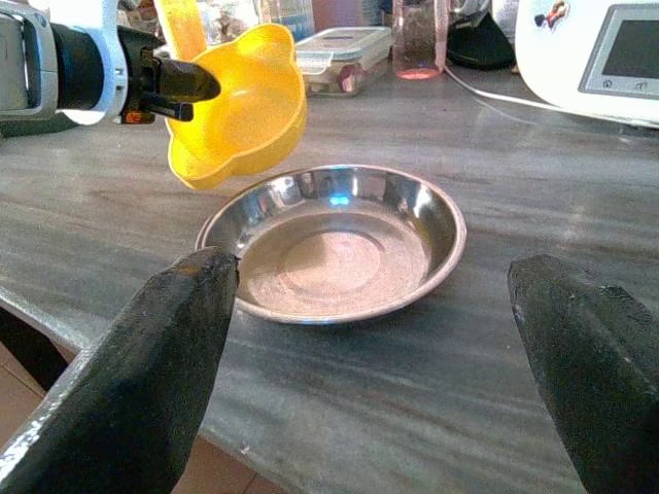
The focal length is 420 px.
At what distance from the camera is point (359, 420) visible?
185 millimetres

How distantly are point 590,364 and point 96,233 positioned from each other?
0.36 metres

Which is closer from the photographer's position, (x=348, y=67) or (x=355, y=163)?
(x=355, y=163)

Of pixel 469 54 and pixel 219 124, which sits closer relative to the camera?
pixel 219 124

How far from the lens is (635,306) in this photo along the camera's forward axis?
70mm

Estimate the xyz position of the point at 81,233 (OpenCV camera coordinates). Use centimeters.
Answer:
(-20.2, -0.7, 34.3)

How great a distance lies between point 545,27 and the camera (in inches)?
16.33

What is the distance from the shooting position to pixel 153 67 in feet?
0.89

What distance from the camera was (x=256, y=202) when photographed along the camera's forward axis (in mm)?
305

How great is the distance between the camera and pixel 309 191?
312mm

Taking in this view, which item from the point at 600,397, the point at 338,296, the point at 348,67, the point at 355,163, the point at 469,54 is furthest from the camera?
the point at 469,54

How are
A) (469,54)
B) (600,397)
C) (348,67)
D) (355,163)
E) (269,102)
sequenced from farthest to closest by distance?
(469,54)
(348,67)
(355,163)
(269,102)
(600,397)

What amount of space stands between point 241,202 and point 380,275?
11.5 centimetres

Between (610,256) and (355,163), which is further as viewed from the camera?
(355,163)

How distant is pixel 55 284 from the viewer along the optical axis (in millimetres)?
290

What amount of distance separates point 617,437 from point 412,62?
60.1 centimetres

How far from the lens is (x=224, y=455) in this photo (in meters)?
0.19

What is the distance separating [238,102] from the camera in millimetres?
341

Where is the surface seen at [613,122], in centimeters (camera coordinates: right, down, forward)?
(28.5, -11.7, 40.8)

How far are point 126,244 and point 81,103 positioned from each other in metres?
0.12

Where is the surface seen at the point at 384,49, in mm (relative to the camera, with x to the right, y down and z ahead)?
(81, -265, 576)

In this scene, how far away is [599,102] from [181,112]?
368 millimetres
